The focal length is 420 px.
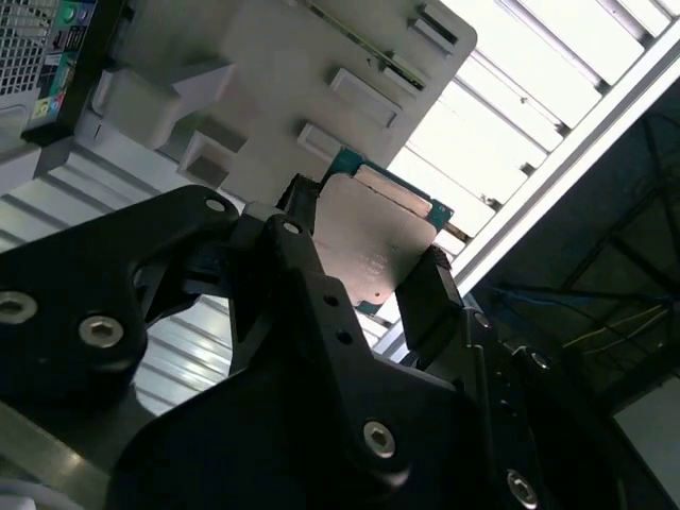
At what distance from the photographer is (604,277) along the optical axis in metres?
1.330

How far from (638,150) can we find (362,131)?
1.159 metres

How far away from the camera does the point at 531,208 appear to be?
369 millimetres

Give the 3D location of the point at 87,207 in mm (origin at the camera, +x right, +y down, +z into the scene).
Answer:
(-225, -40, 375)

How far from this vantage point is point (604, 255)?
129.2 cm

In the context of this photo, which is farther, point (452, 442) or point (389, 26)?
point (389, 26)

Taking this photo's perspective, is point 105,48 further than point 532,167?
No

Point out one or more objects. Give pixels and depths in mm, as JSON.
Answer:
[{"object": "grey plastic holder tray", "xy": [266, 75], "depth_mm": 315}, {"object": "cpu", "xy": [375, 223], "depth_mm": 145}]

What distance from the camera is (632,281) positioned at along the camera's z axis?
1333 millimetres

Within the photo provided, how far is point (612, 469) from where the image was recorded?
8.5cm

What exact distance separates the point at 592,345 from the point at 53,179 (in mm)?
1604

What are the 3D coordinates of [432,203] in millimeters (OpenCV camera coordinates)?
(32, -16, 143)

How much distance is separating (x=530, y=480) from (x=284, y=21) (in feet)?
1.028

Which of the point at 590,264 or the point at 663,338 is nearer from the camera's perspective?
the point at 590,264

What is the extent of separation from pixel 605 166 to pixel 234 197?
117.3 centimetres

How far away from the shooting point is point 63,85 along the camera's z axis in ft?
0.980

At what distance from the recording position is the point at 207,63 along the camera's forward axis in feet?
0.952

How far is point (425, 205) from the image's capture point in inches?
5.63
